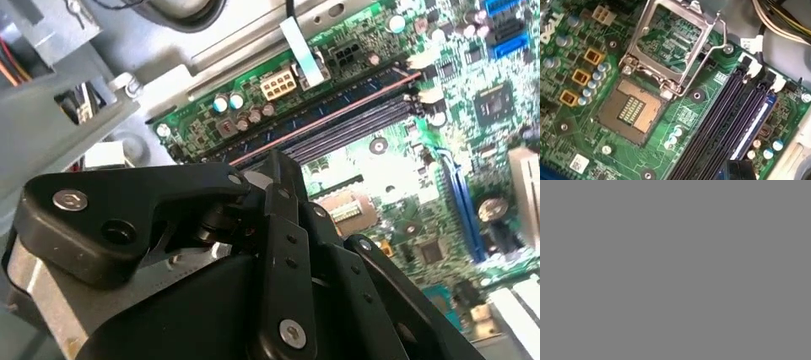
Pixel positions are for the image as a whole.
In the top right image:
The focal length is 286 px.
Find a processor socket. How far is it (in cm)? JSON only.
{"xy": [635, 106], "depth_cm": 22.1}
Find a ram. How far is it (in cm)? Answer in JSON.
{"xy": [750, 122], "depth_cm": 21.9}
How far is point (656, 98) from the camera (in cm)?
21.8
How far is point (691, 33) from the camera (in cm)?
21.8
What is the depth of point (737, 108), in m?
0.219
